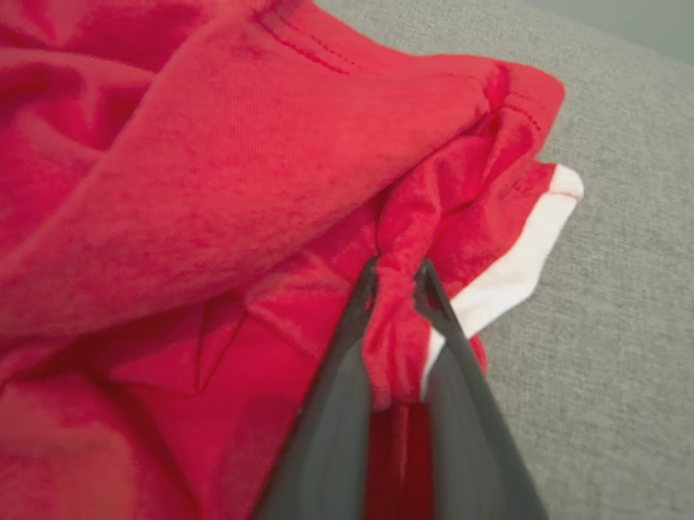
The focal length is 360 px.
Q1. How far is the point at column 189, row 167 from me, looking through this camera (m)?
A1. Close to 0.091 m.

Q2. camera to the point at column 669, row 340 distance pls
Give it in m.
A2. Its depth is about 0.091 m.

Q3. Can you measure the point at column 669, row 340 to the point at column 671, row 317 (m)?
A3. roughly 0.008 m

